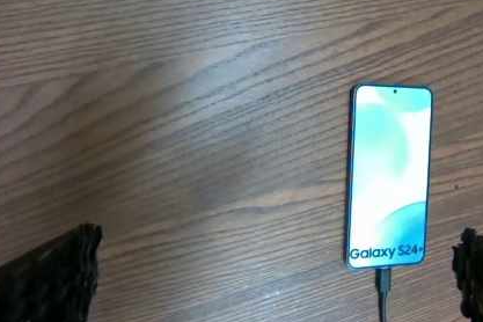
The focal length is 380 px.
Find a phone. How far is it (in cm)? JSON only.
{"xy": [392, 107], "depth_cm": 32.1}
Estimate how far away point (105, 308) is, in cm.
27.8
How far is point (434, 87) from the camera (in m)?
0.341
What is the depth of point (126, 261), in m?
0.281
